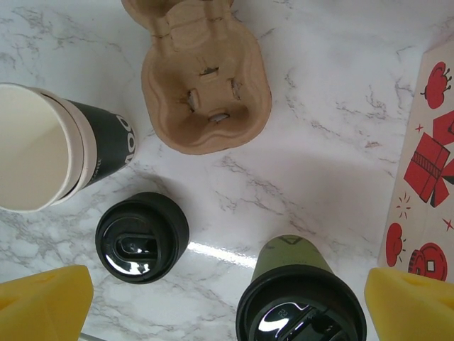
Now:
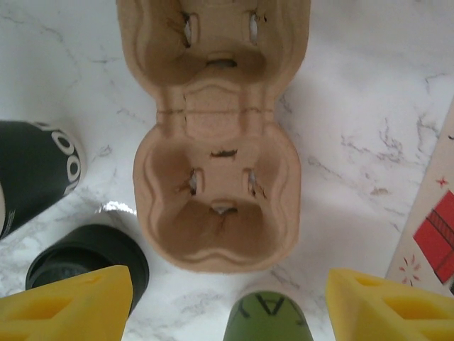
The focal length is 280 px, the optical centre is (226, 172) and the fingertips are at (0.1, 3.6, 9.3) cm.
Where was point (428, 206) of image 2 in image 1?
[412, 150]
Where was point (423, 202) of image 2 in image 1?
[408, 148]
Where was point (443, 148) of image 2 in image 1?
[417, 102]
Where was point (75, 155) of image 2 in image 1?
[132, 133]
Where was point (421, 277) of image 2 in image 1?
[411, 206]
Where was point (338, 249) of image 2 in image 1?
[344, 196]
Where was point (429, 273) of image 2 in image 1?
[417, 199]
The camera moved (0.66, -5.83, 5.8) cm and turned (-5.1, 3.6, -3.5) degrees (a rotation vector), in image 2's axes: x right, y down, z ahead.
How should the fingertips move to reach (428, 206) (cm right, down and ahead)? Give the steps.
In image 1: (412, 150)
Lens distortion: small
With the camera's turn undone = (412, 150) rotated by (5.1, -3.6, 3.5) degrees = (391, 137)
Disparity in y = 137 - 206 = -69 px
Pixels from centre = 137 - 172 = -35 px
Depth = (focal length * move down - pixels from centre * move ahead) / disparity = (280 * (-5.83) - (-35) * 5.8) / (-69) = (-1632.4 - (-203)) / (-69) = -1429.4 / (-69) = 20.7 cm
Right of the camera ≈ 15.1 cm
Down from the camera ≈ 2.5 cm
Offset = (right, down, depth) - fingertips = (15.1, 2.5, 20.7) - (0.1, 3.6, 9.3) = (15.0, -1.1, 11.4) cm
Between the fingers? no
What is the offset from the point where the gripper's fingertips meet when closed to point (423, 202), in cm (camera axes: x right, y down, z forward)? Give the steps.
In image 1: (408, 148)
Lens distortion: small
With the camera's turn undone = (408, 148) rotated by (5.1, -3.6, 3.5) degrees = (387, 134)
Disparity in y = 134 - 202 = -68 px
Pixels from centre = 134 - 172 = -38 px
Depth = (focal length * move down - pixels from centre * move ahead) / disparity = (280 * (-5.83) - (-38) * 5.8) / (-68) = (-1632.4 - (-220.4)) / (-68) = -1412 / (-68) = 20.8 cm
Right of the camera = (x - centre x) * depth / focal length = (423 - 226) * 20.8 / 280 = 14.6 cm
Down from the camera = (y - centre y) * depth / focal length = (202 - 172) * 20.8 / 280 = 2.2 cm
Offset = (right, down, depth) - fingertips = (14.6, 2.2, 20.8) - (0.1, 3.6, 9.3) = (14.5, -1.4, 11.5) cm
Between the fingers? no
